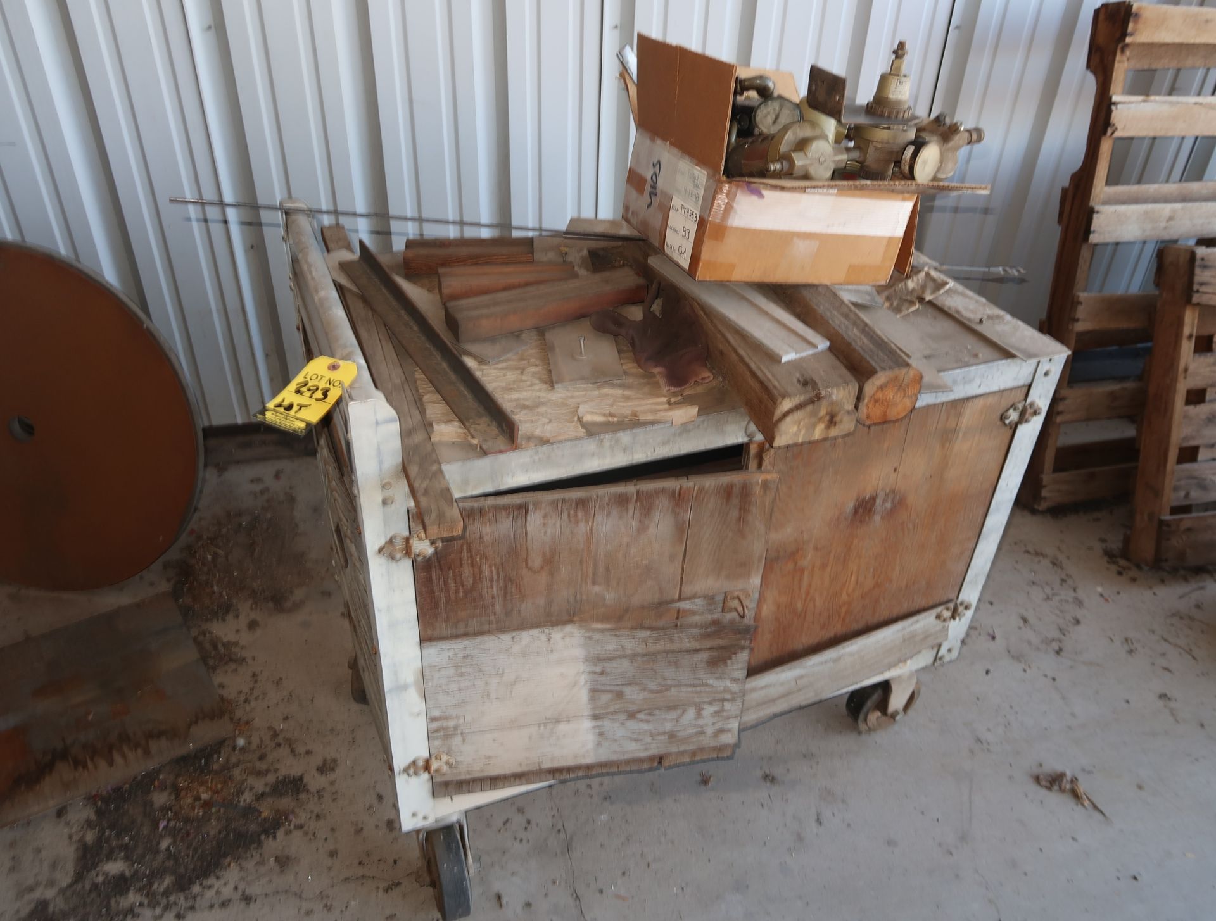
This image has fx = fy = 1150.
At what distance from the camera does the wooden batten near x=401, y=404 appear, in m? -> 1.84 m
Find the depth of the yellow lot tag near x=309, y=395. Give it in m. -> 1.70 m
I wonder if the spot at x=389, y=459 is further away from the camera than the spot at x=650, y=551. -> no
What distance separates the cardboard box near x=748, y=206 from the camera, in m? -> 1.92 m
